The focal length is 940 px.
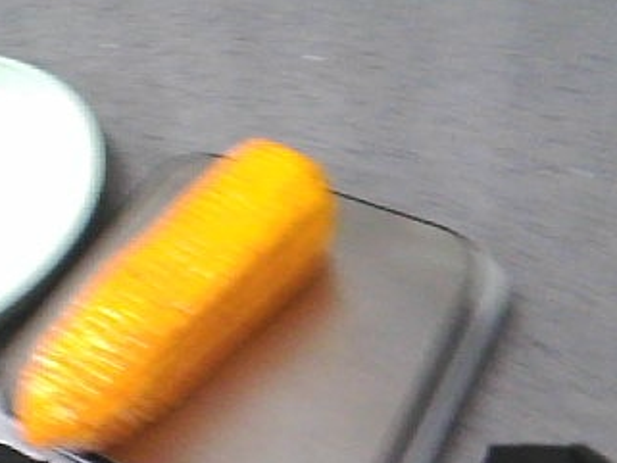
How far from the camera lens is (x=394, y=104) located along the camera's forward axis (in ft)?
1.538

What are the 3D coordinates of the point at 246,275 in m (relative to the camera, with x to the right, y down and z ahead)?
(-0.020, 0.014, 0.304)

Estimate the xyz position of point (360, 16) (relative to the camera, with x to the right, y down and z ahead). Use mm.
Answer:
(28, -117, 523)

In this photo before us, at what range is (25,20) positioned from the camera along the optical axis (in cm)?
53.0

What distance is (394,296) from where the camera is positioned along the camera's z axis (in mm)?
337

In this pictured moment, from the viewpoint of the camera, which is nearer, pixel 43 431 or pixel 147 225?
pixel 43 431

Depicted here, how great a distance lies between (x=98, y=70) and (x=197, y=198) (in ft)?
0.675

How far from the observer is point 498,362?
0.361 meters

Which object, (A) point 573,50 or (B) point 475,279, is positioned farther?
(A) point 573,50

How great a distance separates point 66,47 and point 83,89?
41 mm

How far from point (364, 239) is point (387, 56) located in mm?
169

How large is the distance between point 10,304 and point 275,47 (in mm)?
216

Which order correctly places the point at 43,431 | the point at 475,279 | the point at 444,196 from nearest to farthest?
the point at 43,431 < the point at 475,279 < the point at 444,196

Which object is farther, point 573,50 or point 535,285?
point 573,50

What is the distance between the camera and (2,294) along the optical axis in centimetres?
35.5

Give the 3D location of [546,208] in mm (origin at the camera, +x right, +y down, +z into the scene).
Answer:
(102, -10, 416)

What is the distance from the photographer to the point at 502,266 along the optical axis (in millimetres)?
395

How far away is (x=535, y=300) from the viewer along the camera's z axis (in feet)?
1.250

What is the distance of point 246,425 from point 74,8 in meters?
0.323

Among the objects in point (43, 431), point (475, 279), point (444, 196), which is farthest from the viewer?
point (444, 196)

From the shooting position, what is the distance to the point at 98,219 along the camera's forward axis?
418 millimetres

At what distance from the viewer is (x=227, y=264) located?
300 mm

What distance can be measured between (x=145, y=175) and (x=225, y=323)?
15.1cm
